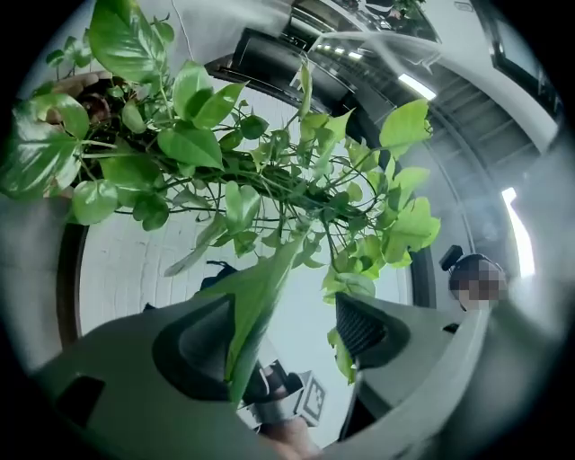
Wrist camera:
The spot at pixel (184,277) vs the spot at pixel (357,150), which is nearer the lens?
the spot at pixel (357,150)

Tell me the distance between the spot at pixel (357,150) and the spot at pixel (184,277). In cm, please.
My estimate is 82.7 centimetres.

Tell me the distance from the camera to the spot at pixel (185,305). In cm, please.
5.0 centimetres.

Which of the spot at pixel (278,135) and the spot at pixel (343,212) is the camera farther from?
The spot at pixel (343,212), by depth.

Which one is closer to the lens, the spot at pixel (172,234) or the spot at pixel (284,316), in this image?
The spot at pixel (172,234) is nearer.

